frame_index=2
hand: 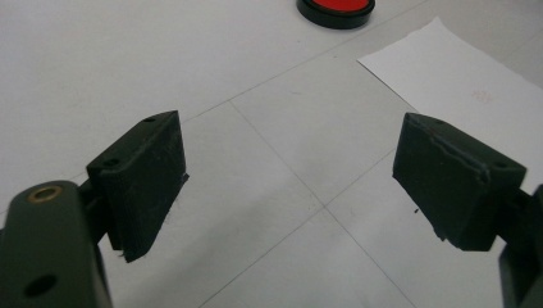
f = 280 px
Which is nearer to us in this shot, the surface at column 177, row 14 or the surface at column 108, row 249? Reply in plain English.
Pretty sure it's the surface at column 108, row 249.
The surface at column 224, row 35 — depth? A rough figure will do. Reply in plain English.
That's 0.22m.
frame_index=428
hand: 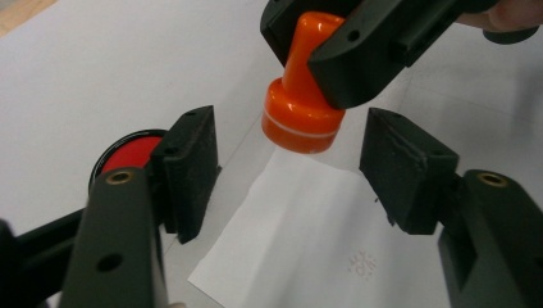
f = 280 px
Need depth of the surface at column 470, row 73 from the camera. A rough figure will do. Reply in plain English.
It's 0.22m away.
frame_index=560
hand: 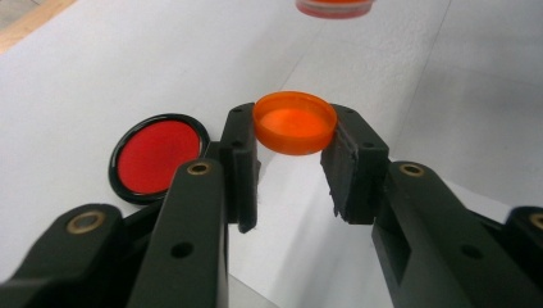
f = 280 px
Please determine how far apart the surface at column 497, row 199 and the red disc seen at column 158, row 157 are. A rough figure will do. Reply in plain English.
Roughly 0.20m.
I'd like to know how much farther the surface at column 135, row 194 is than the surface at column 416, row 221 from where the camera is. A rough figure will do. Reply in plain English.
Roughly 0.11m farther from the camera.
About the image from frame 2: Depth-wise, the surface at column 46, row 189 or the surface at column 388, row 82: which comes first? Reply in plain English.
Should be the surface at column 46, row 189.
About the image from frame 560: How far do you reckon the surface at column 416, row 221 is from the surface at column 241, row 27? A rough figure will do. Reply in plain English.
I'd say 0.25m.
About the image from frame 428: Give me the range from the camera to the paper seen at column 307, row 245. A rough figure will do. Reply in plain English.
Close to 0.16m.
